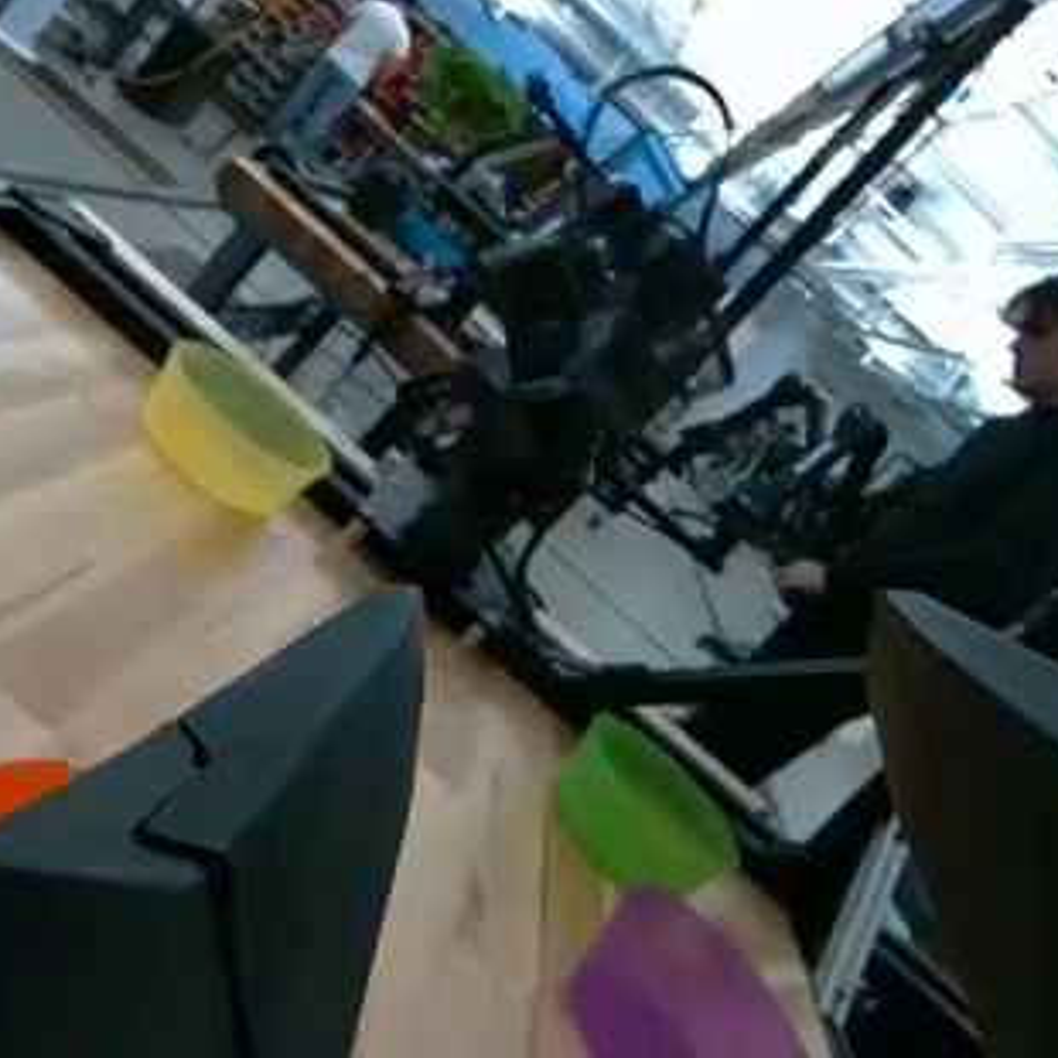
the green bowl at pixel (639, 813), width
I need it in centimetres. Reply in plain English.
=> The span of the green bowl at pixel (639, 813) from edge to edge is 10.7 cm.
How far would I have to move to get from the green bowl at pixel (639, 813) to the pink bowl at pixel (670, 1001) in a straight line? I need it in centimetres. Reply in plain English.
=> A string stretched from the green bowl at pixel (639, 813) to the pink bowl at pixel (670, 1001) would measure 16.1 cm.
